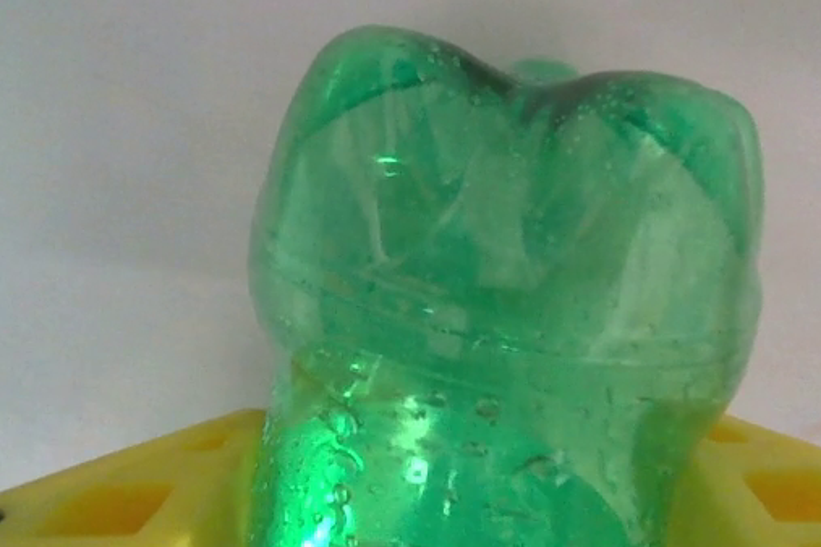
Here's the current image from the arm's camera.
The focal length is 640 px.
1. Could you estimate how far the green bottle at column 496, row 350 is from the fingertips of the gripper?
Something like 3.2 cm.
